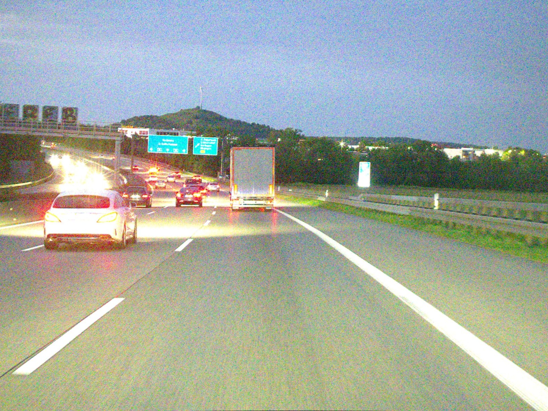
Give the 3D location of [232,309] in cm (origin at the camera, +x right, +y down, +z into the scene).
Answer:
(-51, 126, 1441)

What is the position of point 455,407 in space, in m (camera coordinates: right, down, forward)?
(1.27, 1.40, 8.20)

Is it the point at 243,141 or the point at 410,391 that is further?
the point at 243,141

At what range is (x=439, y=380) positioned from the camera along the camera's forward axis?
920 cm

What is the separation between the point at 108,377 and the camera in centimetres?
930

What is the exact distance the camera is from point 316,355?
34.7ft

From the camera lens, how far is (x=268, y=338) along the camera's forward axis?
11.6m

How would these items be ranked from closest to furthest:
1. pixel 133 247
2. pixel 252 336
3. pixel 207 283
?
pixel 252 336, pixel 207 283, pixel 133 247

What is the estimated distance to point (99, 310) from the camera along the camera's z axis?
14.2m

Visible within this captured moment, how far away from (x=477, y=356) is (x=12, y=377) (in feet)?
13.3

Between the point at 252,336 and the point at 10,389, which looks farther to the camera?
the point at 252,336

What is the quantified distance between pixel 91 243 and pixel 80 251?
1.50ft

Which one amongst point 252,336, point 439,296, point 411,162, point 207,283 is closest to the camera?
point 252,336

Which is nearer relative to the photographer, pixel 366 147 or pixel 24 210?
pixel 24 210

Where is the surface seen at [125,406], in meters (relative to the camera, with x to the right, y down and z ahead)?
(-1.01, 1.37, 8.05)

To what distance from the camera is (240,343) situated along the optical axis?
1137 centimetres

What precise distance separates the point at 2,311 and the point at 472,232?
20.9 meters

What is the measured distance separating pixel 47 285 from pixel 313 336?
22.0ft

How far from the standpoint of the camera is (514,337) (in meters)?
11.7

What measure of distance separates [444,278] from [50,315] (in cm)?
779

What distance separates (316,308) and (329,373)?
4996 millimetres

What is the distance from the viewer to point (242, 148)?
67.3 metres

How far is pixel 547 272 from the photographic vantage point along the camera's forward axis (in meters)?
20.7
